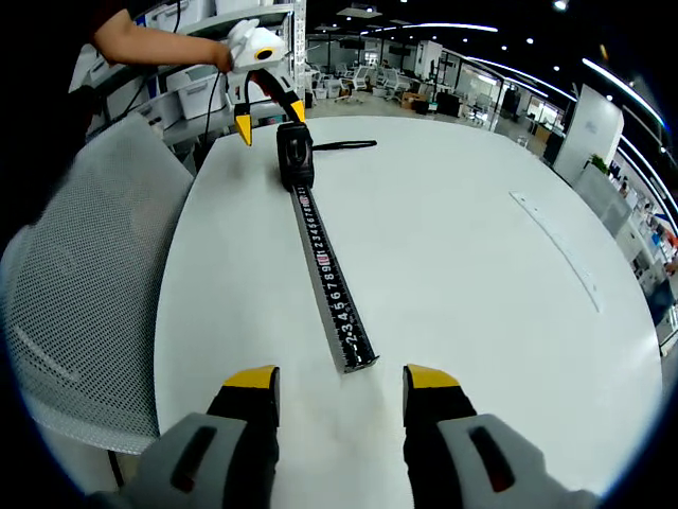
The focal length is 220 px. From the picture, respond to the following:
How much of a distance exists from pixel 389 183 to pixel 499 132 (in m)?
5.908

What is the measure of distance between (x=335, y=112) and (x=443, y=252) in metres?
3.914

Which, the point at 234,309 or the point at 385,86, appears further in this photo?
the point at 385,86

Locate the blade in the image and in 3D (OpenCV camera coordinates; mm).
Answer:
(328,282), at (-12, 18, 195)

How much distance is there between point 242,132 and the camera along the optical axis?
26.9 cm

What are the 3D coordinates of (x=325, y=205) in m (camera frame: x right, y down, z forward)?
(-0.022, -0.073, 0.281)

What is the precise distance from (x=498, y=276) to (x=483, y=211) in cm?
12.8

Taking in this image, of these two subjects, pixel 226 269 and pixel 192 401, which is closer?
pixel 192 401

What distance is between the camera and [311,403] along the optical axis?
0.141m

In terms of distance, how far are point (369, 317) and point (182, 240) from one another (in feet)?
0.812

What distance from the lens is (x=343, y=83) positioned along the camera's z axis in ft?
12.226

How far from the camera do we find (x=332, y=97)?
3867mm

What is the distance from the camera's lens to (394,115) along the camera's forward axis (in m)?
3.376

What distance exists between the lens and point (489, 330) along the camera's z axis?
0.581ft

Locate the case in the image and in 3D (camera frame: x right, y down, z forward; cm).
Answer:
(295, 143), at (-6.1, -15.2, 25.4)

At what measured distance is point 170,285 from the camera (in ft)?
0.637

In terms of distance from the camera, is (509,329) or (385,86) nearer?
(509,329)

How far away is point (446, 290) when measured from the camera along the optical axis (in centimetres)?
20.6

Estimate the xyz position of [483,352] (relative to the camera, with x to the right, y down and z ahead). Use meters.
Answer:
(0.129, 0.083, 0.164)

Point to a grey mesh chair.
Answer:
[74, 306]
